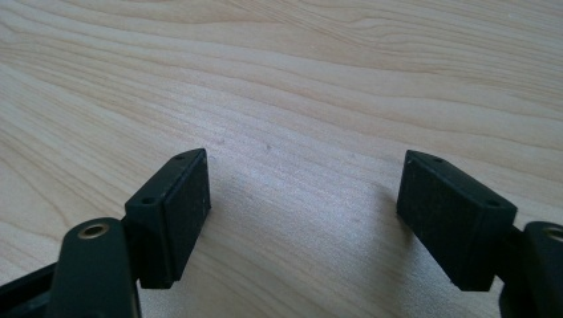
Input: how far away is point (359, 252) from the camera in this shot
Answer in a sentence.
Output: From where the picture was taken, point (359, 252) is about 97 mm away.
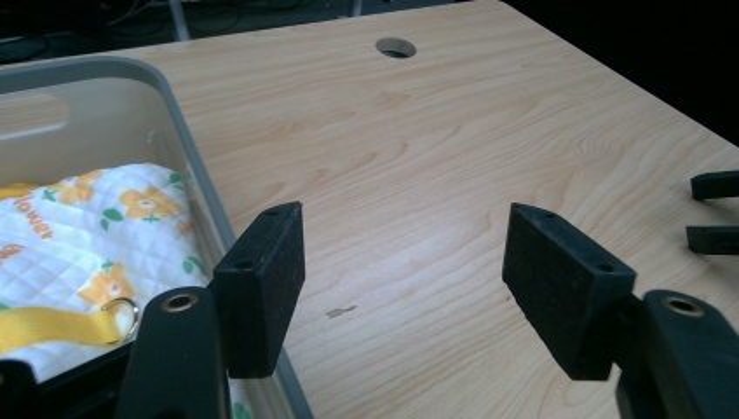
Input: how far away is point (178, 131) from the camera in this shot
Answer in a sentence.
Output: From where the picture was taken, point (178, 131) is about 189 mm away.
